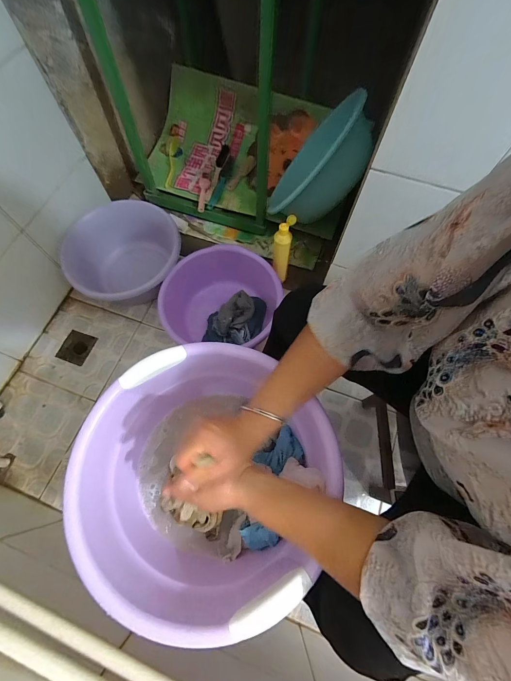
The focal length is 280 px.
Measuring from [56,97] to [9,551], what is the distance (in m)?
1.117

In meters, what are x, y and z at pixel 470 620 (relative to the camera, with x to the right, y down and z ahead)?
(0.166, 0.218, 0.192)

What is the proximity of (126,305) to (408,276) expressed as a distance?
93.0cm

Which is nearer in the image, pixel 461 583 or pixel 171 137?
pixel 461 583

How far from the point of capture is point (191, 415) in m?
0.545

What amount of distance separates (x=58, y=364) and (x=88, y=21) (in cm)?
87.8

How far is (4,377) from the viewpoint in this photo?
864 millimetres

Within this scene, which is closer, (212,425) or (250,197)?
(212,425)

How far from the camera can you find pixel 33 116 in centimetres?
79.5

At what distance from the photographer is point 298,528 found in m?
0.287

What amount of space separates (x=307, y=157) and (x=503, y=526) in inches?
39.67

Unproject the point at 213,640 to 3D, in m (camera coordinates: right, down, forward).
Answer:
(-0.052, 0.368, 0.299)

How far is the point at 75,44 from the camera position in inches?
32.87

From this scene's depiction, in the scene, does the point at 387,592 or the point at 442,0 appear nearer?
the point at 387,592

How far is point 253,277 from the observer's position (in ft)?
3.162

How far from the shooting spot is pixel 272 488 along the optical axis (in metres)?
0.322

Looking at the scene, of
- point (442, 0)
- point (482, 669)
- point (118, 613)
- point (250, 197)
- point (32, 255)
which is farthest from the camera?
point (250, 197)

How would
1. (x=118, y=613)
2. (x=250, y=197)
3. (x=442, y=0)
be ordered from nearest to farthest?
(x=118, y=613) → (x=442, y=0) → (x=250, y=197)

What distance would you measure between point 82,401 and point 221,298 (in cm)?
56.0

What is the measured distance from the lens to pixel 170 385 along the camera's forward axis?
50.0 cm

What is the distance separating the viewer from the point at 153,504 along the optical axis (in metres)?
0.482

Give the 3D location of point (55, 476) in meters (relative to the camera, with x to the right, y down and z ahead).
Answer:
(-0.573, 0.396, 0.751)

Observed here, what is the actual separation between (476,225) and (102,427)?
0.516 m
